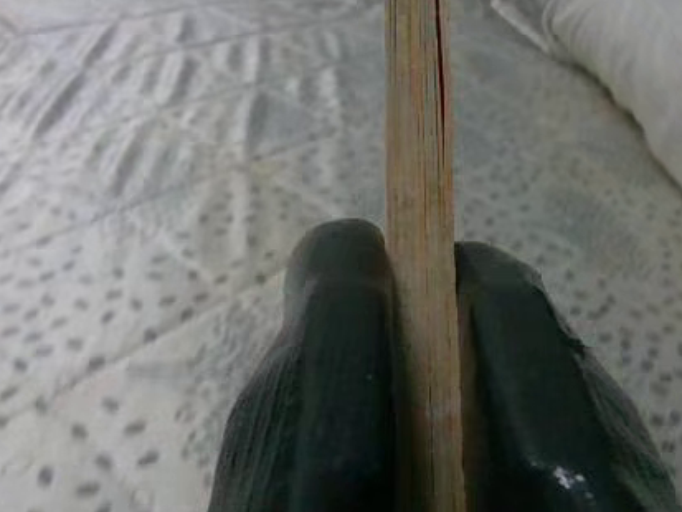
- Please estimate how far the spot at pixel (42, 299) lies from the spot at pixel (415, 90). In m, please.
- About 0.298 meters.
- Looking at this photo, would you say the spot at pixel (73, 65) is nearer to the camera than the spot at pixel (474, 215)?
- Nope.
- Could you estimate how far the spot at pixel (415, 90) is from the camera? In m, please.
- About 0.093 meters.
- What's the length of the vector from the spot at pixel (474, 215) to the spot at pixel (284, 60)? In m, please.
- About 0.277 meters.
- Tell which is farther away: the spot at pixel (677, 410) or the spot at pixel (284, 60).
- The spot at pixel (284, 60).
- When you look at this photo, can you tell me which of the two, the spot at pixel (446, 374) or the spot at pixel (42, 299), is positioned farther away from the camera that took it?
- The spot at pixel (42, 299).
